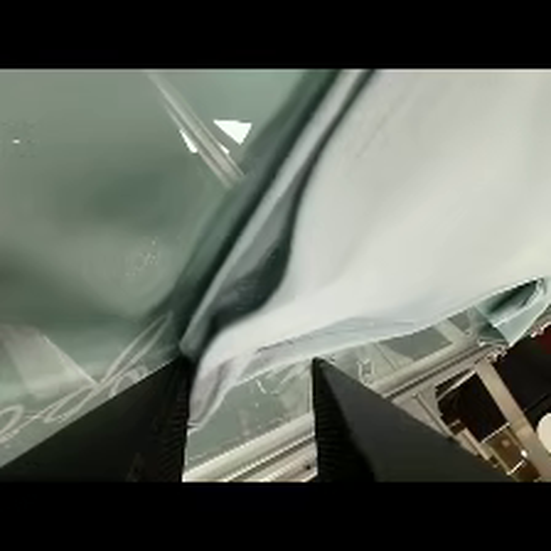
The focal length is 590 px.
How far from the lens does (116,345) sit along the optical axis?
149mm

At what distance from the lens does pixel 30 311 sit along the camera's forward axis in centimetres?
11.8

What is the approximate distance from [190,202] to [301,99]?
0.030m

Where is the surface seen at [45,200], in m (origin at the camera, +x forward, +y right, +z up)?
(0.098, -0.035, 0.014)

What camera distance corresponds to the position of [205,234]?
131mm

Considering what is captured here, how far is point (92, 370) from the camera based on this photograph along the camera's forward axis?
15.2 centimetres

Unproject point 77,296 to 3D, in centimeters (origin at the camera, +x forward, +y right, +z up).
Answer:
(12.3, -3.7, -0.2)

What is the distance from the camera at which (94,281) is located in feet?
0.401

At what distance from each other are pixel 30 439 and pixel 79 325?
5.2cm

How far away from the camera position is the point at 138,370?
167 mm

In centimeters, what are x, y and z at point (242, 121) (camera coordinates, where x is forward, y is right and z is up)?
(10.9, -0.3, 3.0)

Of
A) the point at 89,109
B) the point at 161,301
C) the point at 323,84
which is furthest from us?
the point at 161,301

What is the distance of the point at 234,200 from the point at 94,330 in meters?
0.045

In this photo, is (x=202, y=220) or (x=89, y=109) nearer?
(x=89, y=109)

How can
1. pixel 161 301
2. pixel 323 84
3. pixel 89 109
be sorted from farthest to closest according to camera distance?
pixel 161 301
pixel 323 84
pixel 89 109

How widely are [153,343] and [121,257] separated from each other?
4.3 cm

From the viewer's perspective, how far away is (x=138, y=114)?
94 mm

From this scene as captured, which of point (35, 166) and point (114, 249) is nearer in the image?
point (35, 166)

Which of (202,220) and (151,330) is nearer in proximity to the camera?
(202,220)

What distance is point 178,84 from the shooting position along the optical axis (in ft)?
0.310

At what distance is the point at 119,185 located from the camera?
104 millimetres

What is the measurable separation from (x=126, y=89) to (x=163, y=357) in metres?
0.094
